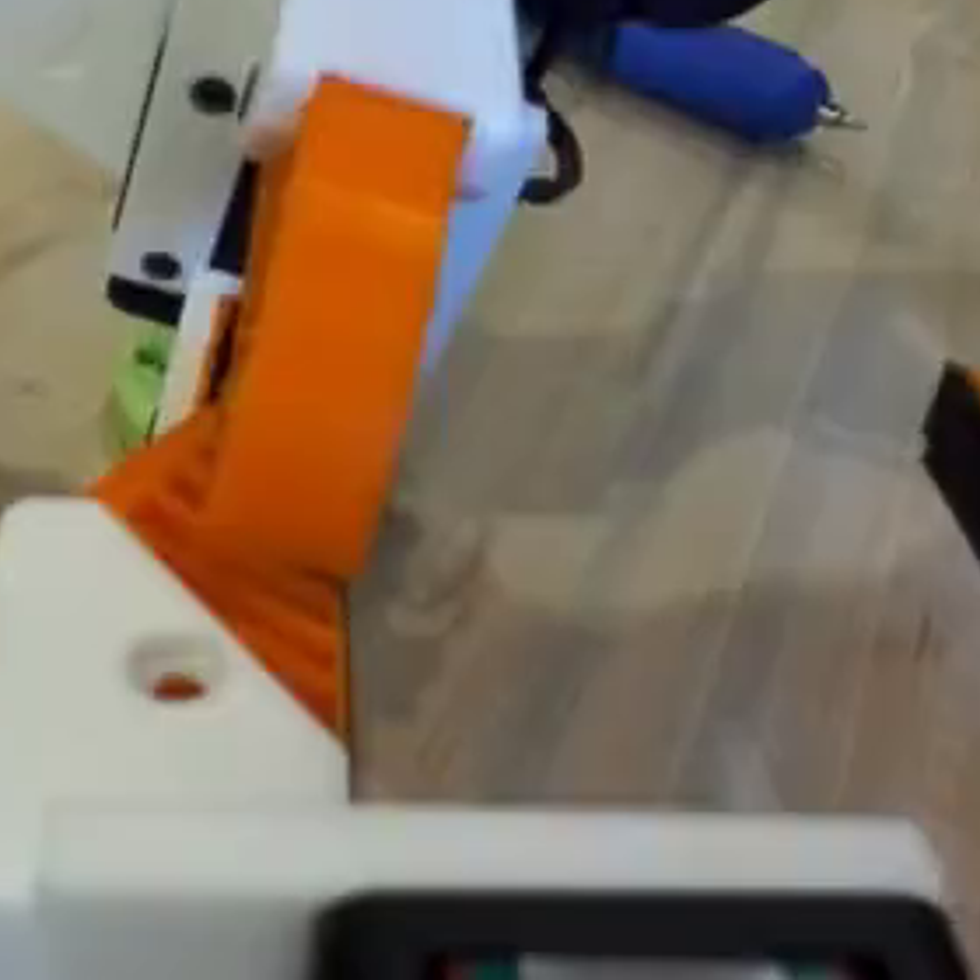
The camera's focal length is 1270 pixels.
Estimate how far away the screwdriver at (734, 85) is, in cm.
59.6
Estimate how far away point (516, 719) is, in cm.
34.5
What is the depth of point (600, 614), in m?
0.38
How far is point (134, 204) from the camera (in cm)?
25.4
